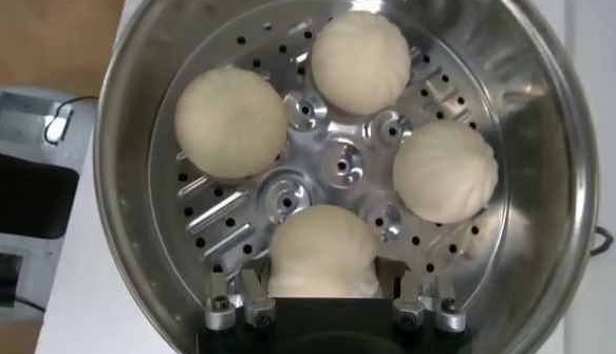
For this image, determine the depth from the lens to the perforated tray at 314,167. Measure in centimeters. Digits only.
25.8
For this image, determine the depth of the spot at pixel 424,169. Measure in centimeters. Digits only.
23.7
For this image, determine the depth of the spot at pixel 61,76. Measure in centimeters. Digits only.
107.7
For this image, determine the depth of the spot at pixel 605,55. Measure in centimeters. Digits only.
44.0
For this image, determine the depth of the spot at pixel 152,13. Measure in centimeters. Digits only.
19.2
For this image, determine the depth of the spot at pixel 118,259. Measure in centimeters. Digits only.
17.1
